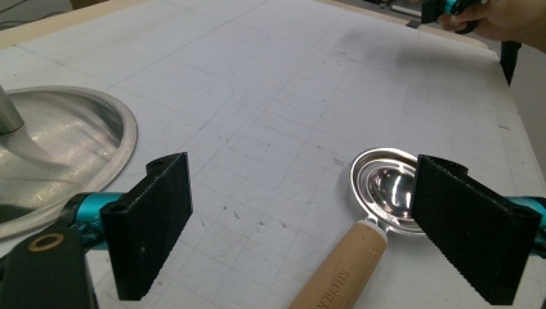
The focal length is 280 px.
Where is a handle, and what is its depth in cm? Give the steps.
Position in the image: (341, 271)
Opposite edges: (325, 261), (362, 290)
Span in pixels = √((362 - 325)² + (290 - 261)²) = 47 px
True span ≈ 2.3 cm
Distance = focal length × true span / span in pixels = 280 × 2.3 / 47 = 13.7 cm
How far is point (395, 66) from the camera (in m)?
0.358
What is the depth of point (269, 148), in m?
0.222
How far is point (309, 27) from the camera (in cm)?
41.6
